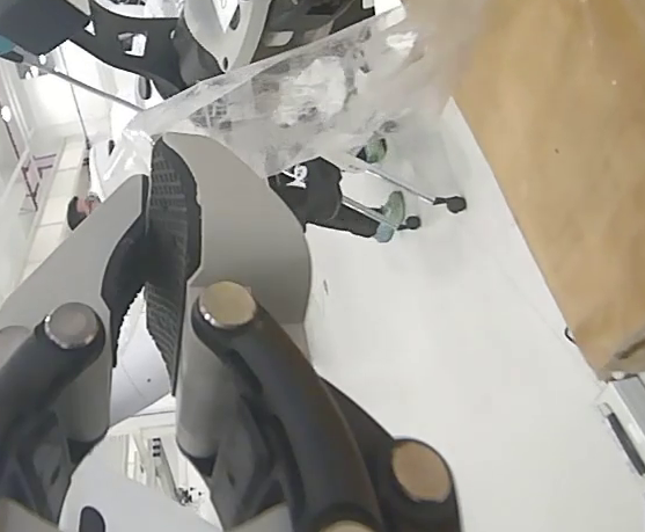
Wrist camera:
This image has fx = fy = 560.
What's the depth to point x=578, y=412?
1.709 m
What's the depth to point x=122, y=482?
0.479 m
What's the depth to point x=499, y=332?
2.033 m
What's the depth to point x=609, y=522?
1.645 m
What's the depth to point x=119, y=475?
0.487 m
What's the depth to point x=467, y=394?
2.363 m
